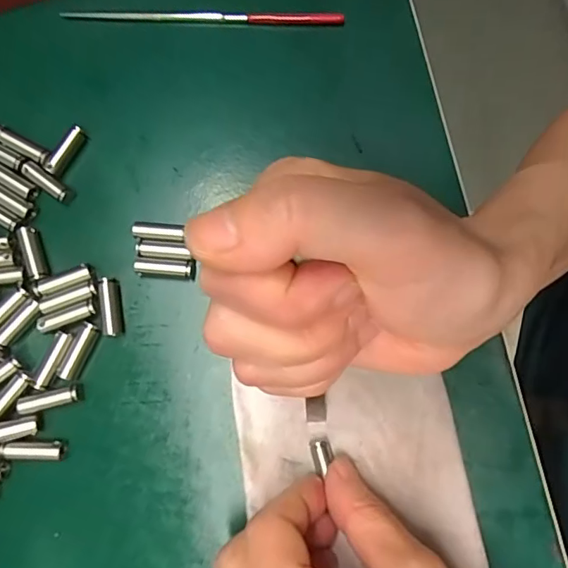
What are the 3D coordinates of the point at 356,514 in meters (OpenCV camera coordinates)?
(0.025, 0.079, 0.172)

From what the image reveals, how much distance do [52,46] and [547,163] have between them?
23.2 cm

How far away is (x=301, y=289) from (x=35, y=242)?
15.1cm

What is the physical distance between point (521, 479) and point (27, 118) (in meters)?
0.27

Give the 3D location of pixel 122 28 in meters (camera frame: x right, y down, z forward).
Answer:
(-0.079, -0.125, 0.237)

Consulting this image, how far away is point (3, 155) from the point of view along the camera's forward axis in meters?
0.22

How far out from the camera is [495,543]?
195 millimetres

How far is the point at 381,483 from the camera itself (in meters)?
0.20

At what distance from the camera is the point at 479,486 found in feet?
0.65

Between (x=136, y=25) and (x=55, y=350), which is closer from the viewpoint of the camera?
(x=55, y=350)

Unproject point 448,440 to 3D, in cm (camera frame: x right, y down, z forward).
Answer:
(6.5, 6.2, 19.6)

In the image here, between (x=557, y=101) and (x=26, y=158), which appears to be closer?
(x=26, y=158)

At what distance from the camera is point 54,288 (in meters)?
0.21

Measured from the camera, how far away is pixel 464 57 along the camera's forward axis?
0.56 meters

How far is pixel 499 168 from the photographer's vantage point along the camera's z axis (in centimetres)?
74.1

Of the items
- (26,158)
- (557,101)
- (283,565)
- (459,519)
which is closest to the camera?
(283,565)

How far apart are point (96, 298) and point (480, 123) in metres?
0.63

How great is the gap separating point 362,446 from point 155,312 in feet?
0.34

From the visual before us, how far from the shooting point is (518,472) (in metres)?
0.20

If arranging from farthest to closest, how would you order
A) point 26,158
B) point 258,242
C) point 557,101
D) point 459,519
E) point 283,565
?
1. point 557,101
2. point 26,158
3. point 459,519
4. point 283,565
5. point 258,242

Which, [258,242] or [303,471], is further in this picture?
[303,471]

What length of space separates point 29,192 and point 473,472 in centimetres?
22.4

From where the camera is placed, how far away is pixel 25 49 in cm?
23.5
